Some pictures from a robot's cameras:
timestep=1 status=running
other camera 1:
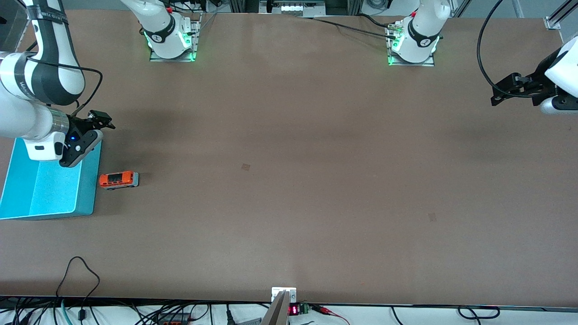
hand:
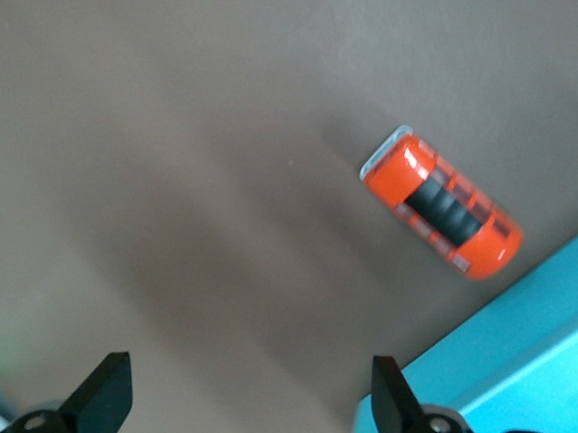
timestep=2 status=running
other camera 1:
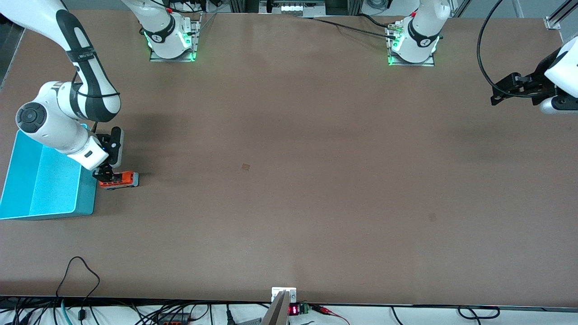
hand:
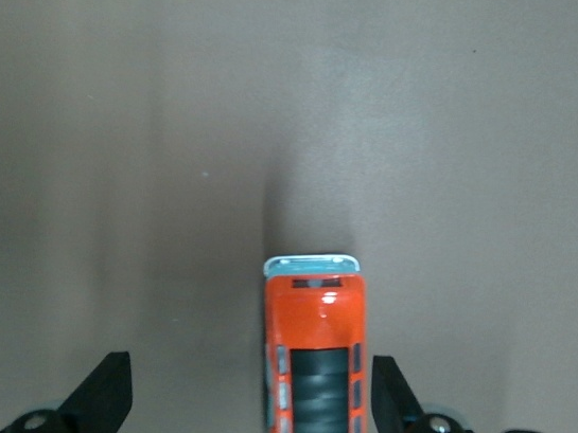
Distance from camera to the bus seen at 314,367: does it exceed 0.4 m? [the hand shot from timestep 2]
nope
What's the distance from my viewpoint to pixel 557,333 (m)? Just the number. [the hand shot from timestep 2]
0.251
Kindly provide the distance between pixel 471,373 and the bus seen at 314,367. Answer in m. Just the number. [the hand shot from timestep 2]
0.121
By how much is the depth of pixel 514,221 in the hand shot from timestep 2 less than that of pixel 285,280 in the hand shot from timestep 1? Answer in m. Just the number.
0.134
